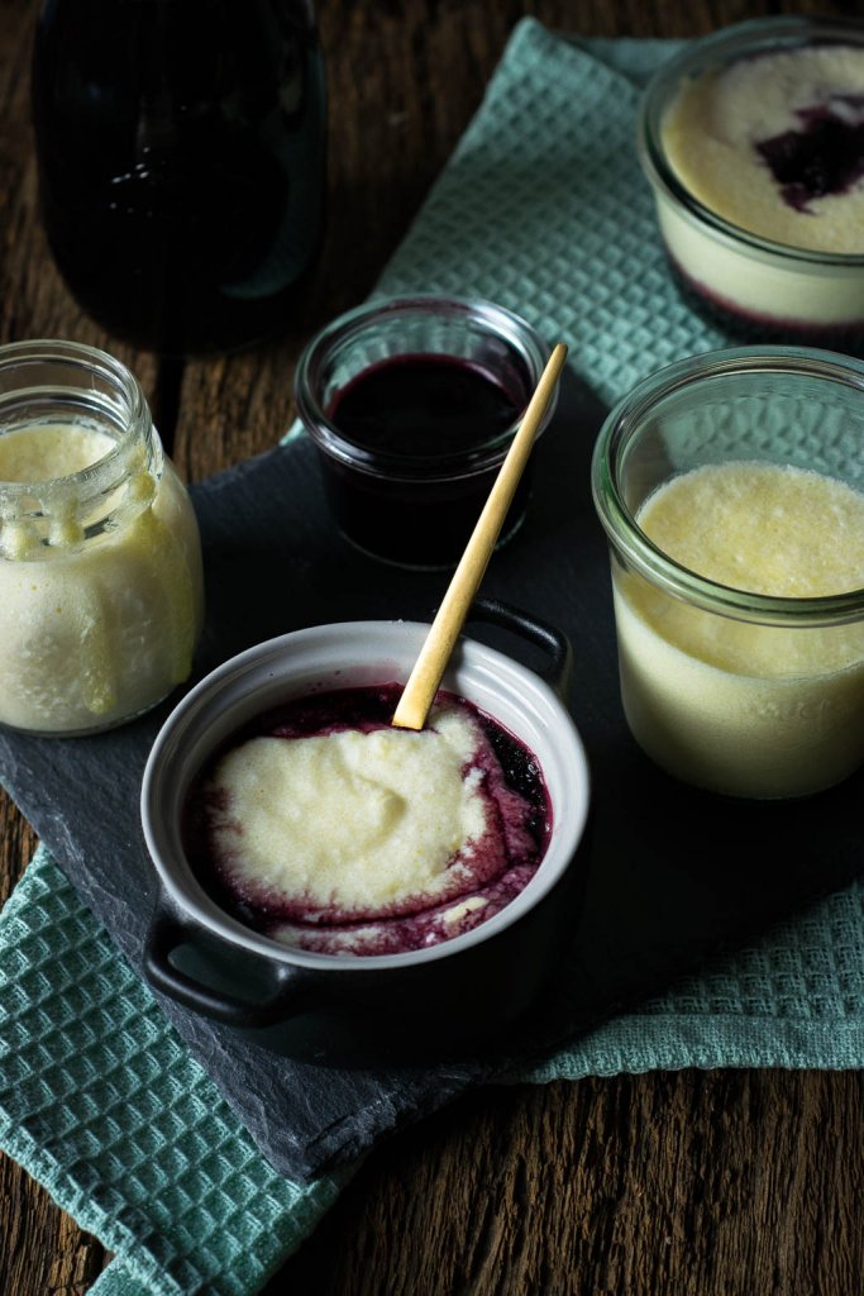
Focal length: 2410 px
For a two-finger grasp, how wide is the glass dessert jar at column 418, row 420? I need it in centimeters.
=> 6
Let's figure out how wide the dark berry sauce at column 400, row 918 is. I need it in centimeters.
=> 8
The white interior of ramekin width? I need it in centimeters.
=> 10
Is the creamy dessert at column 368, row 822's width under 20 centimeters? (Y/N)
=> Y
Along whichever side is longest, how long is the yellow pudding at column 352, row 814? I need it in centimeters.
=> 6
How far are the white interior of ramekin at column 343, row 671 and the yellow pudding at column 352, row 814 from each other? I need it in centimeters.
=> 4
